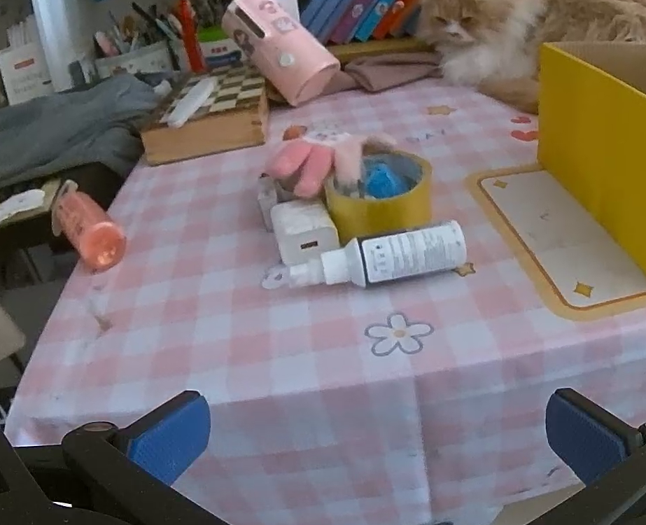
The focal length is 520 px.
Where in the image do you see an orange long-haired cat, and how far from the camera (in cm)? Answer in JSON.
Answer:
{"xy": [518, 23], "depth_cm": 61.5}

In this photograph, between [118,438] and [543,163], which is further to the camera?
[543,163]

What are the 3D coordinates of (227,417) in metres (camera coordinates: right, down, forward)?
(-0.057, 0.090, 0.293)

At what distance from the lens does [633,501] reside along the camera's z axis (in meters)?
0.062

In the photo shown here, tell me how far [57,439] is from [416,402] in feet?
0.771

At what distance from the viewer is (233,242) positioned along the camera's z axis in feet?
1.396

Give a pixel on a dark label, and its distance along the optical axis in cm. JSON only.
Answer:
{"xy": [384, 255], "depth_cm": 33.3}

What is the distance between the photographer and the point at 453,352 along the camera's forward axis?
0.953 ft

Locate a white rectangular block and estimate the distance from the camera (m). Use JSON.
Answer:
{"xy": [301, 229], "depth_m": 0.377}

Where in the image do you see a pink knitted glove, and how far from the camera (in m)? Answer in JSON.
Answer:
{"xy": [308, 162], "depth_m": 0.411}

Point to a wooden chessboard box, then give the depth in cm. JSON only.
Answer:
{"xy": [209, 117], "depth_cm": 57.6}

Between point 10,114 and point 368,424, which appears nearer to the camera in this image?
point 368,424

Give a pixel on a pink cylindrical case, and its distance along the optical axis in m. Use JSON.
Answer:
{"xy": [280, 48], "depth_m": 0.632}

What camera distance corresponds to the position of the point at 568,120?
0.388m

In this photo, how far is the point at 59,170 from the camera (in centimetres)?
58.2

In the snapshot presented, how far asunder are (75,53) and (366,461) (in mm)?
889

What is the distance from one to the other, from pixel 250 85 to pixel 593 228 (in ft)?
1.536

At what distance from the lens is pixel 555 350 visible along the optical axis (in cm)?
27.9

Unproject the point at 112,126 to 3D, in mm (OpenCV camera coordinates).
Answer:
(-271, -171, 615)

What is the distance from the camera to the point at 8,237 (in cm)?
54.0

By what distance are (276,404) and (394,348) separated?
2.99 inches

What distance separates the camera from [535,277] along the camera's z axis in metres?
0.331

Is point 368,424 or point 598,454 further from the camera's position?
point 368,424
